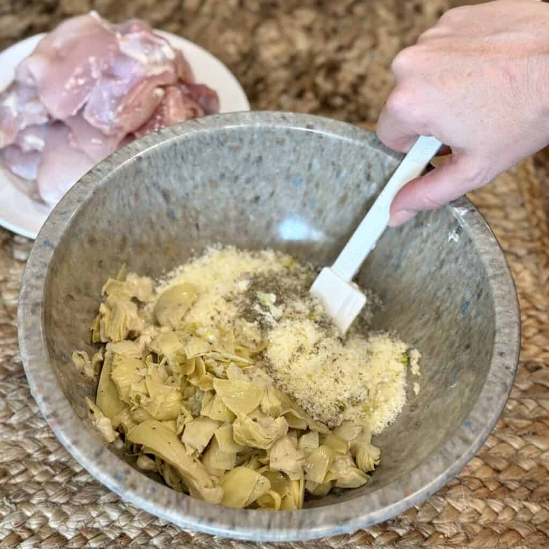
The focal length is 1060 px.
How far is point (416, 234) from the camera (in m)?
0.62
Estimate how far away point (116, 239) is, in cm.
61.5
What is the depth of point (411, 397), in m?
0.60
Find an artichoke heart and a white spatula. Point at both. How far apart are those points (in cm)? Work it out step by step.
Artichoke heart: pixel (175, 304), depth ≈ 61.6 cm
White spatula: pixel (366, 239), depth ≈ 62.0 cm
Gap in the image plane ≈ 11.8 cm
Depth gap = 62.0 - 61.6 = 0.4 cm
Straight-line distance = √(gap in the image plane² + depth gap²) = √(11.8² + 0.4²) = 11.8 cm
